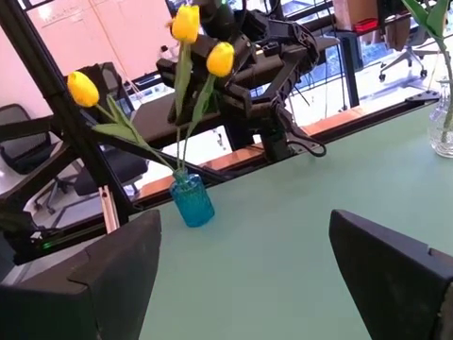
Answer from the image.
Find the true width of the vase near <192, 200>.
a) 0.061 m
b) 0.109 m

a

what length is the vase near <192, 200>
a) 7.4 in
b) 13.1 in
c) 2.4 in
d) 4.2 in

d

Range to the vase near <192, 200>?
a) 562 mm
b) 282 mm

a

